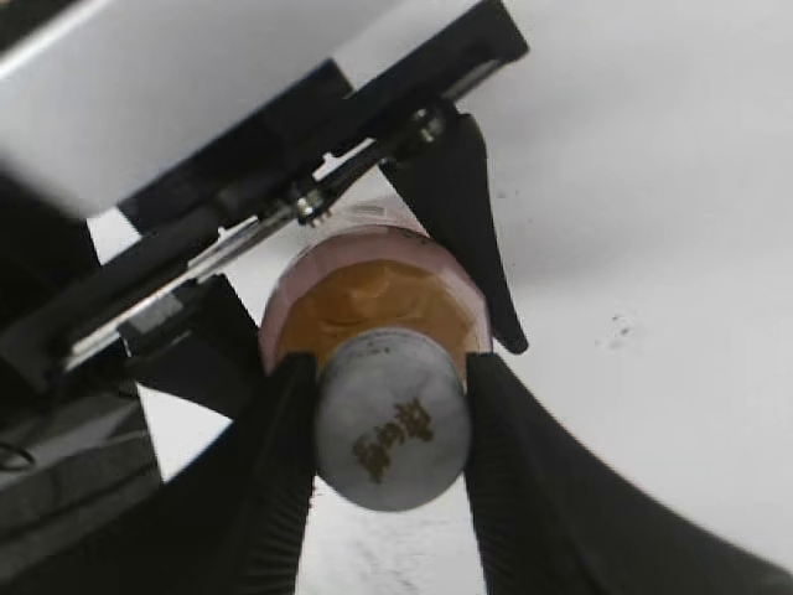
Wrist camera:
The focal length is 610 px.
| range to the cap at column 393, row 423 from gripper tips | 1.7 cm |
